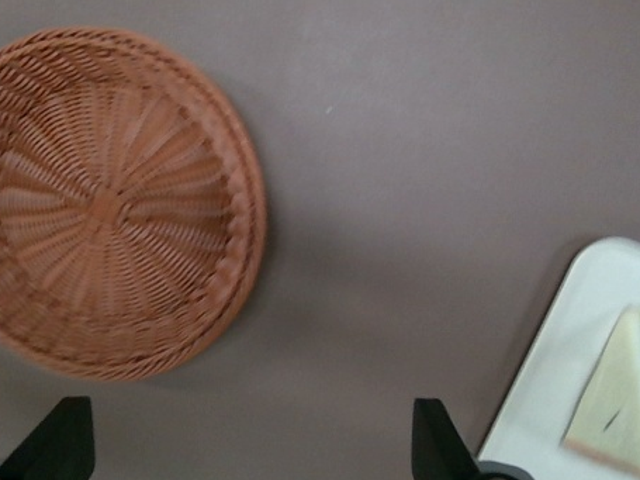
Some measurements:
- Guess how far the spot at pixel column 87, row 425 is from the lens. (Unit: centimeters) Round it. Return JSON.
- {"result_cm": 14}
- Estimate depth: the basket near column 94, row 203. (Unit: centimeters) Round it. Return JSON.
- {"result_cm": 48}
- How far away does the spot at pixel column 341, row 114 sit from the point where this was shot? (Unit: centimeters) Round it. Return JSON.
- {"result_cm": 47}
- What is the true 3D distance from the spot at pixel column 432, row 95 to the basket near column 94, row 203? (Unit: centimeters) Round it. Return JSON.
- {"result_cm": 31}
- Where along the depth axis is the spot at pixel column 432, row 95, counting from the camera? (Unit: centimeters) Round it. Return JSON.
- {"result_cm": 46}
